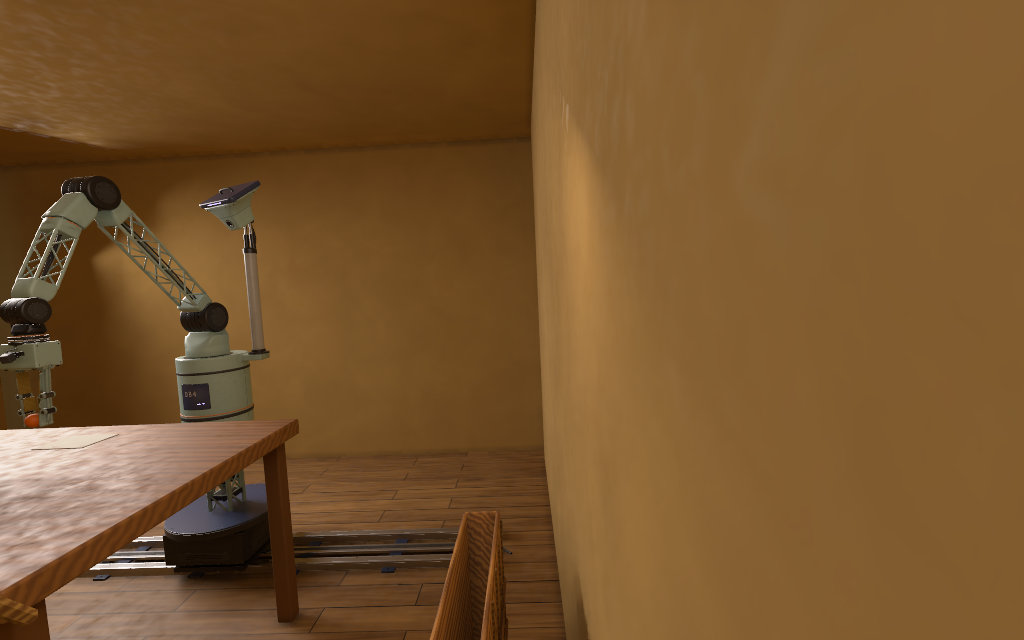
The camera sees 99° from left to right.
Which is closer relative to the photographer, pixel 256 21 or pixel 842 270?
pixel 842 270

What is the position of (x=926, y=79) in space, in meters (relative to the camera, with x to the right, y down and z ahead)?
(0.098, -0.057, 0.104)

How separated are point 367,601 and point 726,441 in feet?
6.742

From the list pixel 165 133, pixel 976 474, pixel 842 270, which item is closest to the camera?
pixel 976 474

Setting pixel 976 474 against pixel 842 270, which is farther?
pixel 842 270

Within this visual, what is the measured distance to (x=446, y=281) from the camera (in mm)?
3323

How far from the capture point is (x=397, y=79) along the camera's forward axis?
2267mm

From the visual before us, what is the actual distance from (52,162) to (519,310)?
12.060 ft

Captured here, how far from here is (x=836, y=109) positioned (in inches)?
5.28

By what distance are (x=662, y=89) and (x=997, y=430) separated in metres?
0.266

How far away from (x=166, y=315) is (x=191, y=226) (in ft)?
2.350

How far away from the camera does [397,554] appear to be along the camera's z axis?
2.105 meters

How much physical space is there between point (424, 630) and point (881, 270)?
1966 mm

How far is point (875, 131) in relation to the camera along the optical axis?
0.393 ft

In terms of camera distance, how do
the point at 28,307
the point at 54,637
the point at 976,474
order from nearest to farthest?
the point at 976,474, the point at 28,307, the point at 54,637

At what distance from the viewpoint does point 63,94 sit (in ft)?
7.420

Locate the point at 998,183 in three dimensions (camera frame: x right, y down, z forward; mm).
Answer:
(99, -28, 90)

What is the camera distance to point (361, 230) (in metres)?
3.311

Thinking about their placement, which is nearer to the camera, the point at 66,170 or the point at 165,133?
the point at 165,133

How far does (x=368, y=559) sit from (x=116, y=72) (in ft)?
8.413

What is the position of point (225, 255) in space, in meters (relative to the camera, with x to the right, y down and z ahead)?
(-2.179, -0.491, 3.352)

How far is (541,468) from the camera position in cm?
304.9

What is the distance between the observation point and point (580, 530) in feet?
3.064
